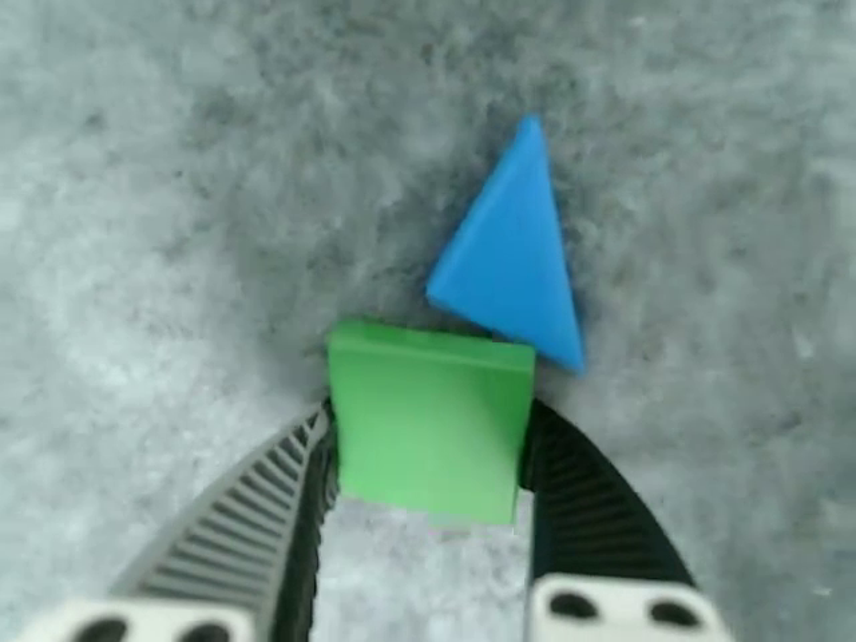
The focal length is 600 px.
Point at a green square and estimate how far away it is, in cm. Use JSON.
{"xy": [432, 404], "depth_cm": 11.4}
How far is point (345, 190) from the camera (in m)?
0.108
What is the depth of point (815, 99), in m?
0.103
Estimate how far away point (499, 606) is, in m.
0.154
